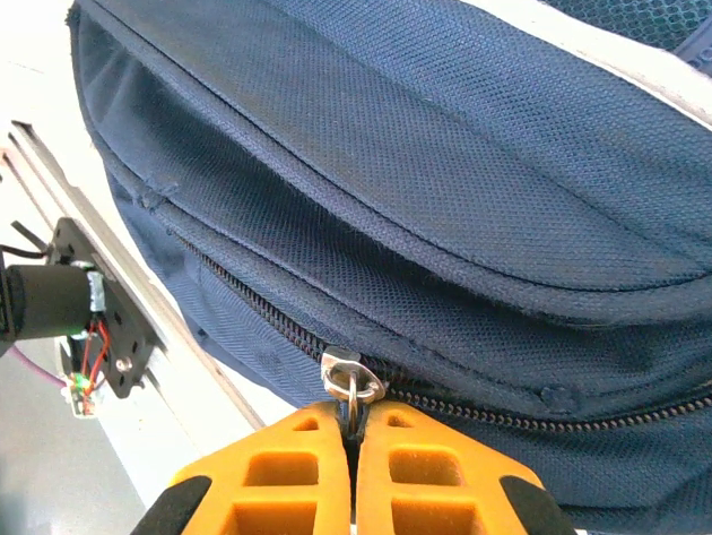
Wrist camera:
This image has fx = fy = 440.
Measure how much further back the point at (19,283) is relative to the point at (182,62).
1: 0.112 m
2: 0.237 m
-> 2
Measure how much further back the point at (228,179) is relative to the point at (628,132).
1: 0.019 m
2: 0.029 m
-> 2
Measure how much further back the point at (31,279) is relative to the point at (373,356).
1: 0.142 m
2: 0.258 m
3: 0.078 m
-> 2
does the camera sit more than 0.1 m from the point at (550,243)
1: Yes
2: No
-> 2
